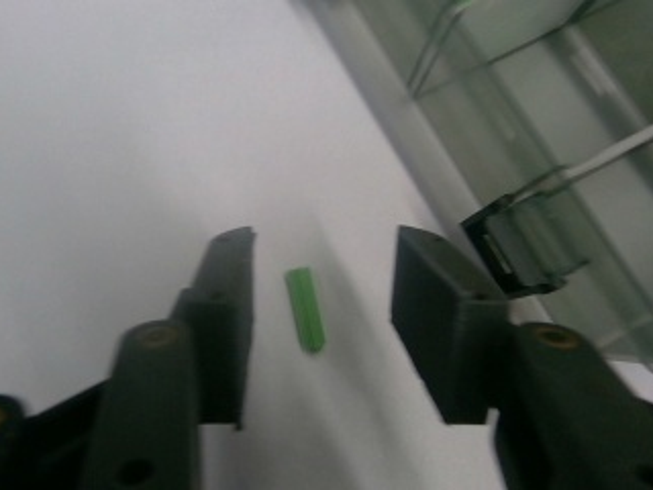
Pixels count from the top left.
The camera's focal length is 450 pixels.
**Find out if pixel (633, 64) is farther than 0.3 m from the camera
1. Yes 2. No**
2

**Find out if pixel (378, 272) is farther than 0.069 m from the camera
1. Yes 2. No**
1

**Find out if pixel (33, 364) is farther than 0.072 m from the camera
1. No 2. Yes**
2

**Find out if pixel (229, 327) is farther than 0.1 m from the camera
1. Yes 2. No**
2

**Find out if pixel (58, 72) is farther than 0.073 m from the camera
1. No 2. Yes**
2

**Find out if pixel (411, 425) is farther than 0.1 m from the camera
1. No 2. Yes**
2

